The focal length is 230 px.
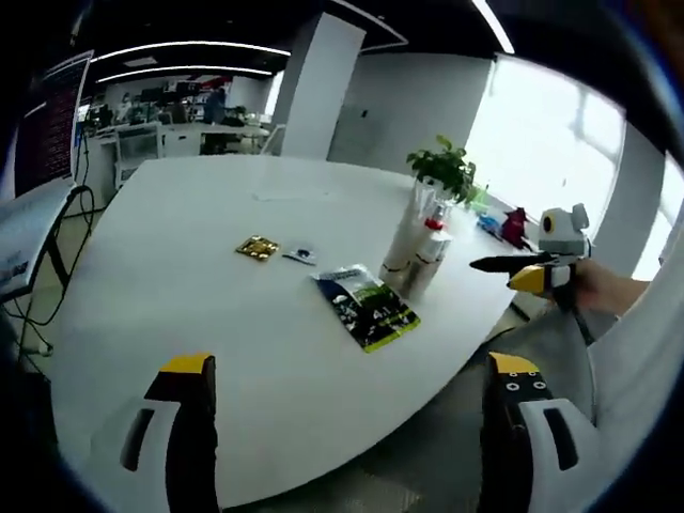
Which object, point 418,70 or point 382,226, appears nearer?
point 382,226

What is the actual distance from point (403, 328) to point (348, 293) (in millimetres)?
100

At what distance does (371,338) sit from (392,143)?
10.439 feet

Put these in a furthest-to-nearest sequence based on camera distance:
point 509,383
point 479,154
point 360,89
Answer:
point 360,89
point 479,154
point 509,383

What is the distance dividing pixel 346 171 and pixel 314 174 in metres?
0.295

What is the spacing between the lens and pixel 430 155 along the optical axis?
3.333 ft

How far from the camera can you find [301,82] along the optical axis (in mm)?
2160

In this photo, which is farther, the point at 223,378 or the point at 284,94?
the point at 284,94

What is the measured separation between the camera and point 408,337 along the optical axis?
30.9 cm

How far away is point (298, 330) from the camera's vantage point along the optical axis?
0.271 metres

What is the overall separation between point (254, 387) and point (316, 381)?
0.068 metres

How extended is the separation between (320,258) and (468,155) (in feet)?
8.593

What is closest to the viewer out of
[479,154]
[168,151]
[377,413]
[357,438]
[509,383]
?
[509,383]

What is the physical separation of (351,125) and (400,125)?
982mm

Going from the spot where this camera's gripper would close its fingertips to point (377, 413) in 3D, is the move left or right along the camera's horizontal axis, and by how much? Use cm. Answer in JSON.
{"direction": "right", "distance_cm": 3.6}

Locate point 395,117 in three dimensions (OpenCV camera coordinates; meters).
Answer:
(0.702, -1.997, 2.751)

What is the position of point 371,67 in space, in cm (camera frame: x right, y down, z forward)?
(40.9, -315.1, 279.6)

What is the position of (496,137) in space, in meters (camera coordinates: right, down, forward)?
(1.689, -1.346, 1.883)

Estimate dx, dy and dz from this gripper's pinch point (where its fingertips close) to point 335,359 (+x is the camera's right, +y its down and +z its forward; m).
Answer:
(-0.012, 0.072, 0.125)

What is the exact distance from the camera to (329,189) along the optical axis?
0.794m

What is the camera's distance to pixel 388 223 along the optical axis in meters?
0.660

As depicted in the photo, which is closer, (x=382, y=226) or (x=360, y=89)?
(x=382, y=226)

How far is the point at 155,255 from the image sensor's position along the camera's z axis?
28.4cm

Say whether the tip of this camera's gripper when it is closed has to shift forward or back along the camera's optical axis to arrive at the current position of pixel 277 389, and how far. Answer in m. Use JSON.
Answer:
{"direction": "forward", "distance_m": 0.074}

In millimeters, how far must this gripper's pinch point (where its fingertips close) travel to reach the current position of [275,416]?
134

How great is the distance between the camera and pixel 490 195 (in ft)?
6.899

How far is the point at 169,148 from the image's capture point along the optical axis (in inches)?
58.25
